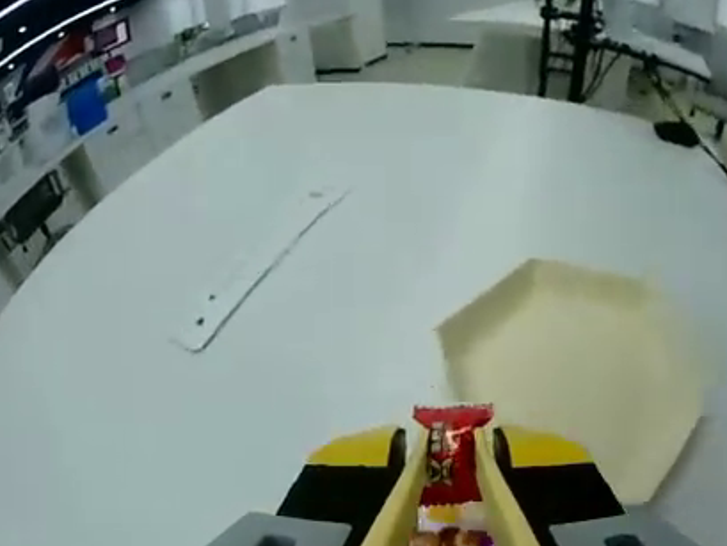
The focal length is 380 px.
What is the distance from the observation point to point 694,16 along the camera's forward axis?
6.999 feet

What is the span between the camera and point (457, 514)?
189 millimetres

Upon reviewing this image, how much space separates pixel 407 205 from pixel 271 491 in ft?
1.14

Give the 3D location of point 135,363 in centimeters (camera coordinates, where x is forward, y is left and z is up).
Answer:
(35.5, 25.9, -9.8)

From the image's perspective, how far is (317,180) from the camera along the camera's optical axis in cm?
54.2

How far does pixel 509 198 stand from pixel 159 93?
2.25m

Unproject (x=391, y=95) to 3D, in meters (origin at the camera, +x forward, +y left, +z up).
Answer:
(0.777, -0.050, 0.397)

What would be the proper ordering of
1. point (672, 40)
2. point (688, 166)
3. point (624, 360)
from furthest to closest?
1. point (672, 40)
2. point (688, 166)
3. point (624, 360)

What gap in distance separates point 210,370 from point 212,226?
0.812 ft

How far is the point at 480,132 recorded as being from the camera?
576 millimetres

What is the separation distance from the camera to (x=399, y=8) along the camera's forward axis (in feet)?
13.06

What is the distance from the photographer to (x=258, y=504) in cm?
23.5

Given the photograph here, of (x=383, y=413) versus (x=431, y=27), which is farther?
(x=431, y=27)

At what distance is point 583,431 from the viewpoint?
8.55 inches

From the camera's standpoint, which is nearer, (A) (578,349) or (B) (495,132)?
(A) (578,349)

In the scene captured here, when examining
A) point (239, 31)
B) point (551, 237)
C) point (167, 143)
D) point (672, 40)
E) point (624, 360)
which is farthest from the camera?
point (239, 31)

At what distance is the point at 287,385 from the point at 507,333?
19.1 cm

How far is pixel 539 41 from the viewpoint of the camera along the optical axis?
1569 millimetres

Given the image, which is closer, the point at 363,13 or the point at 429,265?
the point at 429,265

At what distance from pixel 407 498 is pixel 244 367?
284 mm

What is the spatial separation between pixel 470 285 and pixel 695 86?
9.341ft

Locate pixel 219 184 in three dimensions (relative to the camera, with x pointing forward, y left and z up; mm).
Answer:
(606, 254, 149)

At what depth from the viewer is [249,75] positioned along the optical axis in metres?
2.75
